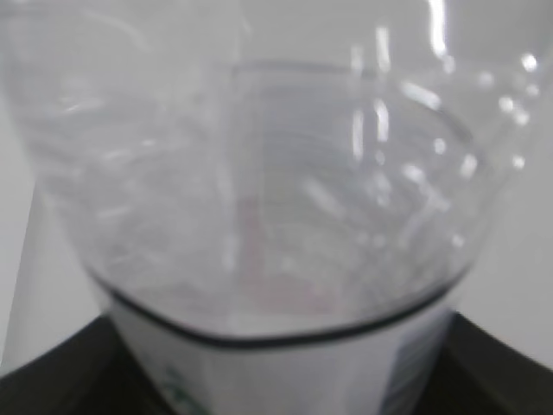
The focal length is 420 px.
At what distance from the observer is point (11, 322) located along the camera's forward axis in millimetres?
383

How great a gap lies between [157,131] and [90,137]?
0.185ft

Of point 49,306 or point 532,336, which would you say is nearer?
point 532,336

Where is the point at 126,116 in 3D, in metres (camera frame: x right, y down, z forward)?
(-0.129, -0.064, 0.362)

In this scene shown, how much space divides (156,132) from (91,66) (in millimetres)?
82

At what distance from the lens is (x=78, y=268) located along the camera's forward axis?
0.424 metres

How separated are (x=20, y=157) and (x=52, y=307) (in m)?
0.146

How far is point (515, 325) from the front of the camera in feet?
1.023

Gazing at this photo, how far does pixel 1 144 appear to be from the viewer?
1.235ft

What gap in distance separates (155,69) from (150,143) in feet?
0.218

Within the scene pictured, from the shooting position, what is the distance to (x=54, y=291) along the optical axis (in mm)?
415

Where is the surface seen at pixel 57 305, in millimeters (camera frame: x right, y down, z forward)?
(-212, 109, 410)

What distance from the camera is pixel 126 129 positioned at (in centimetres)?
36.0

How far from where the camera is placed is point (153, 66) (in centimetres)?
36.9

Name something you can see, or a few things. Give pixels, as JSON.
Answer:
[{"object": "clear bottle", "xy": [260, 173]}]

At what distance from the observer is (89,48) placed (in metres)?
0.367
